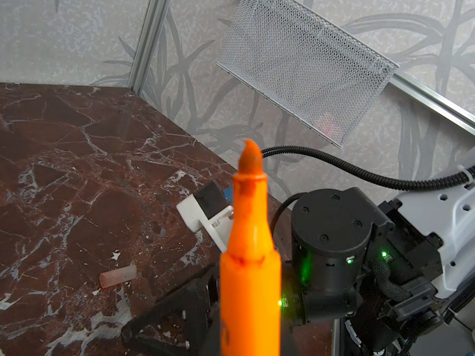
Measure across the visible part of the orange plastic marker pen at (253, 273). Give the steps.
Real size ≈ 1.4 cm
Edges: (220, 273), (280, 273)
Apparent size = 280 − 220 = 60 px
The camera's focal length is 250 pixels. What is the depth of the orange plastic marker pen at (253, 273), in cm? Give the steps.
Depth = focal length × real size / apparent size = 250 × 1.4 / 60 = 5.8 cm
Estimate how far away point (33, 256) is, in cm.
26.7
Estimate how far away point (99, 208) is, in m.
0.355
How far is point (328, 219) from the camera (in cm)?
18.8
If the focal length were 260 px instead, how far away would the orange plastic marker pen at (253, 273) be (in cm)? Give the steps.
Depth = focal length × real size / apparent size = 260 × 1.4 / 60 = 6.1 cm
